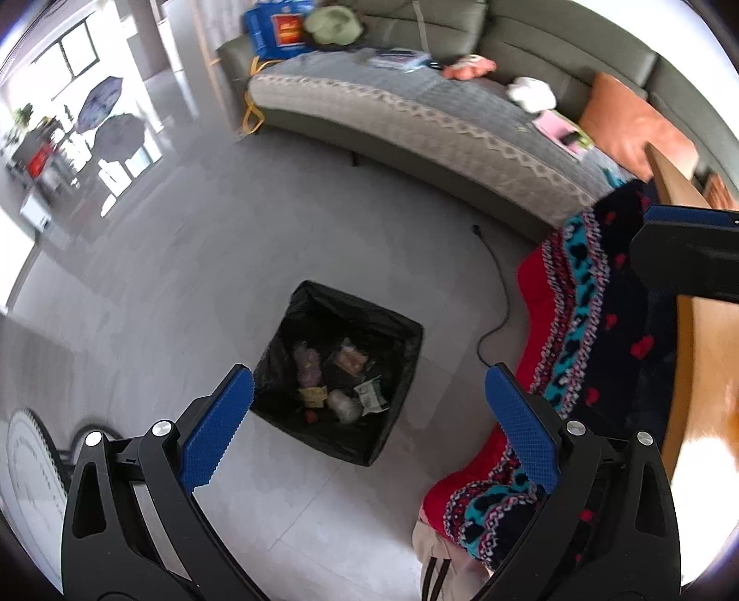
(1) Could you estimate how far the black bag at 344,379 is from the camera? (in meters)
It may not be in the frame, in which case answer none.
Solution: ~0.745 metres.
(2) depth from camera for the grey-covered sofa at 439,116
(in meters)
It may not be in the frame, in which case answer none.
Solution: ~0.658 metres.
